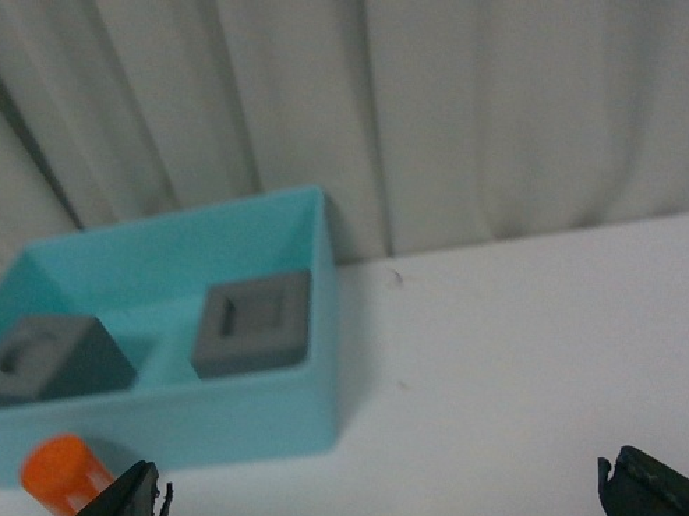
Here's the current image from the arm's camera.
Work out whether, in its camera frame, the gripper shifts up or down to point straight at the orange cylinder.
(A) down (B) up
A
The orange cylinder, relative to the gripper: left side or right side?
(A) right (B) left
B
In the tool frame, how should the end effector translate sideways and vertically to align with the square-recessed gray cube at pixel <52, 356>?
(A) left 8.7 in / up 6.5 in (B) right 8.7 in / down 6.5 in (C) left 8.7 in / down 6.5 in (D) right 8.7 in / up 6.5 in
C
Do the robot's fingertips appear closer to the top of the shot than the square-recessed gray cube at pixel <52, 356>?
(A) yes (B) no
B
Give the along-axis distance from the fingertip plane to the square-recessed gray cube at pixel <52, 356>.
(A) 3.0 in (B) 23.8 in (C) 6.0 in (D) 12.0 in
D
